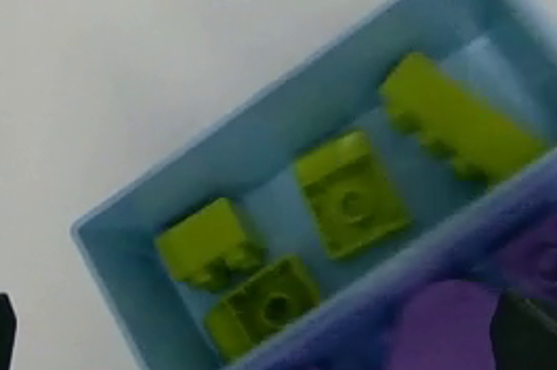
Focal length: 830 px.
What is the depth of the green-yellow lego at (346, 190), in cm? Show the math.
Real span ≈ 4.2 cm
Edge pixels: (323, 144), (372, 242)
Span in the image = √((372 − 323)² + (242 − 144)²) = 110 px
Depth = focal length × real span / span in the image = 830 × 4.2 / 110 = 31.7 cm
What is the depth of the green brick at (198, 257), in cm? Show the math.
Real span ≈ 3.3 cm
Edge pixels: (172, 275), (246, 226)
Span in the image = √((246 − 172)² + (275 − 226)²) = 89 px
Depth = focal length × real span / span in the image = 830 × 3.3 / 89 = 30.8 cm
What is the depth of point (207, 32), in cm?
36.6
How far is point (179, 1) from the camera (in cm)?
37.4
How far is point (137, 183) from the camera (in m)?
0.287
